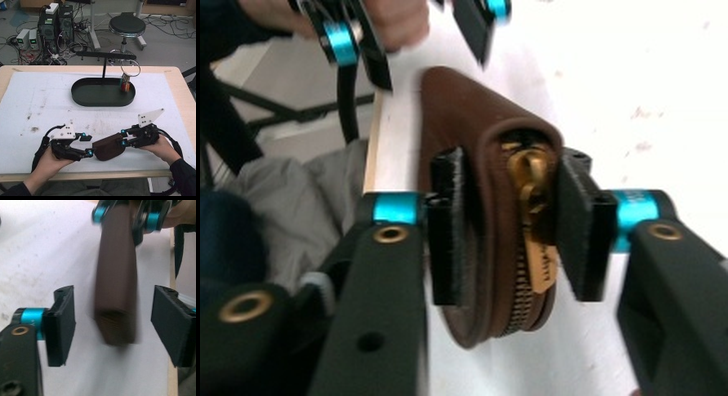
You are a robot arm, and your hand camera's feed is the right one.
Query: How much distance separates the camera from point (471, 40)?
Result: Its depth is about 17.8 centimeters.
Query: In the actual world, point (471, 40) is how far from the pouch @ (476, 148)?
Result: They're about 10.5 centimeters apart.
Query: Check which of point (395, 226) and point (679, 142) is farther from the camera.
Result: Point (679, 142) is the farther one.
Query: Please compare point (253, 60) and the pouch @ (476, 148) and say which is nearer to the camera.
Result: The pouch @ (476, 148) is closer.
Query: Distance of point (611, 266) relative to point (395, 226)?
Result: Somewhere around 11.7 centimeters.
Query: Point (679, 142) to point (539, 38), how far?
Result: Best guess: 16.2 centimeters.
